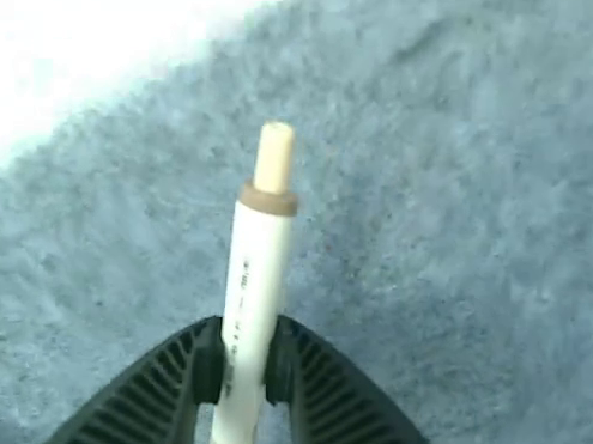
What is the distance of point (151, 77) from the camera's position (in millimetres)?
130

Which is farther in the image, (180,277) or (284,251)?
(180,277)

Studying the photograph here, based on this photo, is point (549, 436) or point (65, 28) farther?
point (549, 436)

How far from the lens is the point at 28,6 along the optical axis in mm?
123

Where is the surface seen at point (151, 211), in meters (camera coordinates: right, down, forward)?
(-0.039, -0.003, 0.144)

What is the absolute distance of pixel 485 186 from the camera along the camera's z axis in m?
0.14

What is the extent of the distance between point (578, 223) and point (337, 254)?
0.06m

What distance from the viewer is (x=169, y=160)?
0.14m

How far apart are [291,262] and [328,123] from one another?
4.0cm

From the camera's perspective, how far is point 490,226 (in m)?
0.15

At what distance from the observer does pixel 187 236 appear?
5.80 inches

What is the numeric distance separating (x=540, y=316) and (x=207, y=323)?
0.322 feet

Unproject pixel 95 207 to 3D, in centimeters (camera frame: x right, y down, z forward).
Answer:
(-5.4, -0.4, 14.4)

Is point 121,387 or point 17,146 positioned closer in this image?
point 121,387

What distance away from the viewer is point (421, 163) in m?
0.14

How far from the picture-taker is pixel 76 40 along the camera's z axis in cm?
12.6
